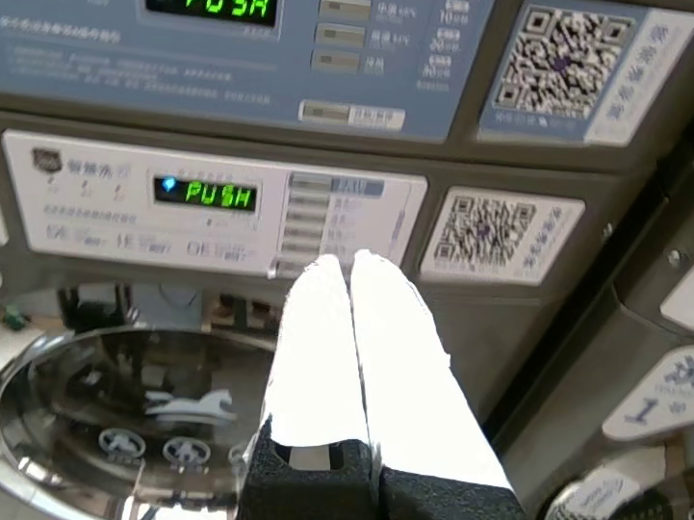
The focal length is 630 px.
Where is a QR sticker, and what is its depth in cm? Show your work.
Location: (569, 43)
Opposite edges: (558, 115), (572, 11)
Apparent size = √((572 - 558)² + (115 - 11)²) = 105 px
Real size ≈ 6.2 cm
Depth = focal length · real size / apparent size = 630 · 6.2 / 105 = 37.2 cm
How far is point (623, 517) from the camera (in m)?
0.772
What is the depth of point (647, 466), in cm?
66.5
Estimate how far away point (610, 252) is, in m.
0.540
